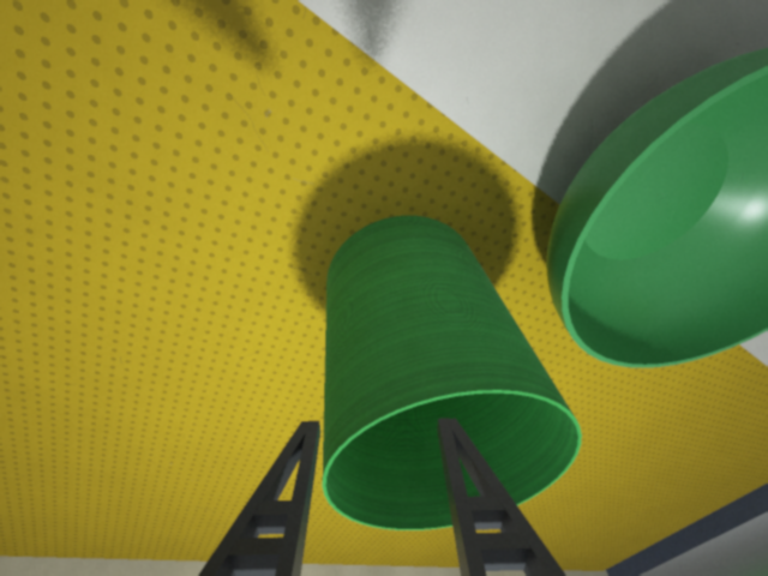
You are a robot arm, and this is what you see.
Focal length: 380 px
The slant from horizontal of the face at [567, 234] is 85°.
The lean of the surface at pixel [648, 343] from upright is 10°.
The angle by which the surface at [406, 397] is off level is 90°.
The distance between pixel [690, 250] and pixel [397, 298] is 237 mm.
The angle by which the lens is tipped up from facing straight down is 38°.
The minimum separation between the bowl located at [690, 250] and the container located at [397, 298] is 28 mm.
